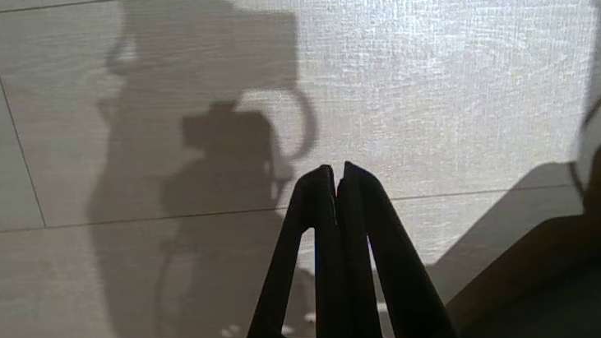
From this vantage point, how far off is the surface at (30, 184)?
487 millimeters or so.
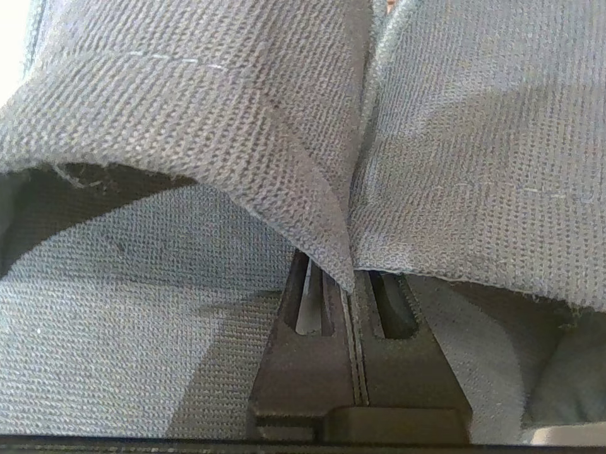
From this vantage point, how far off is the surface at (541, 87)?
122 millimeters or so.
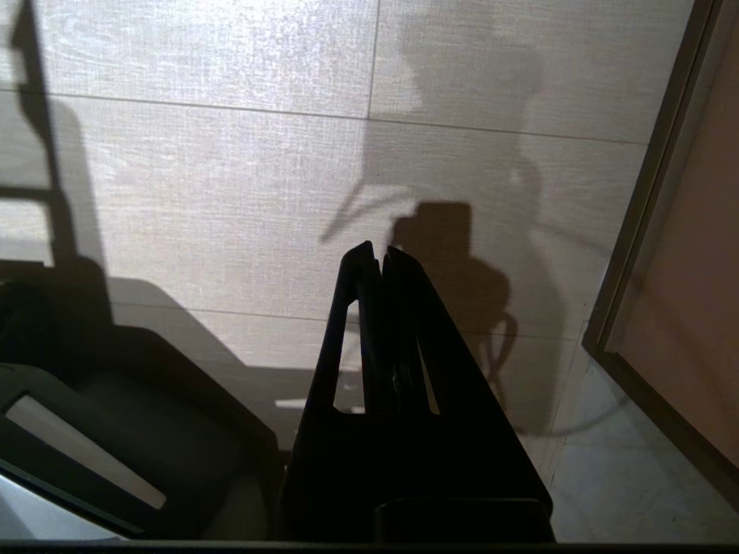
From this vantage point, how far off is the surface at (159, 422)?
450 millimeters or so.
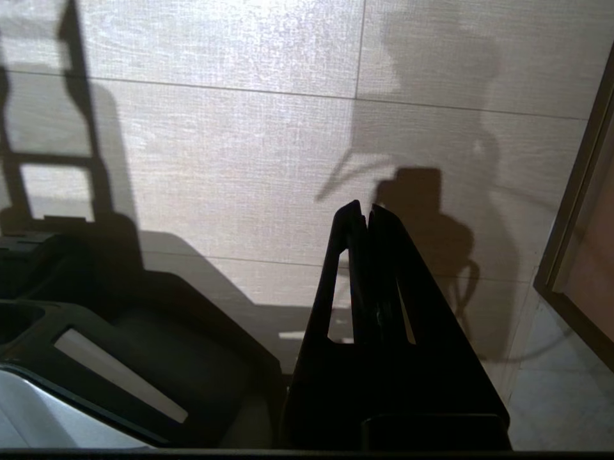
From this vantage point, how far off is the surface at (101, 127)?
461 millimeters or so.
